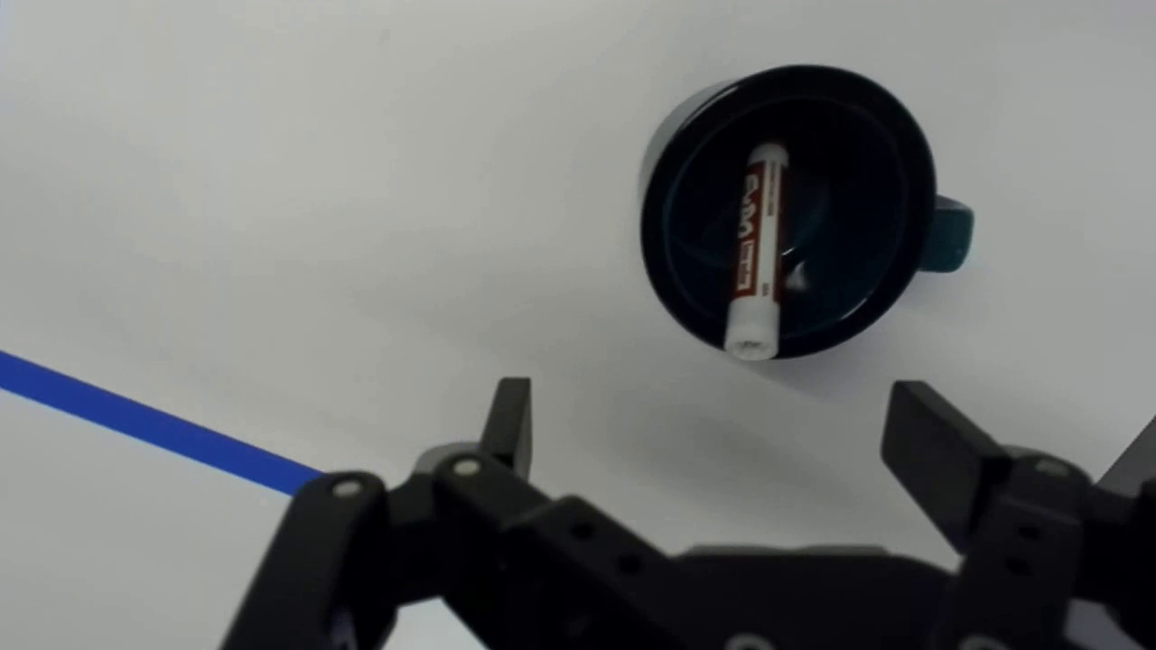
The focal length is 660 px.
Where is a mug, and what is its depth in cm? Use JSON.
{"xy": [872, 231], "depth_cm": 26.4}
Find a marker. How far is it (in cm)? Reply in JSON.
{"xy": [752, 319], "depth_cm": 25.6}
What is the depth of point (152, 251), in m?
0.34
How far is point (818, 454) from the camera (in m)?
0.37
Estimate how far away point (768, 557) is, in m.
0.10
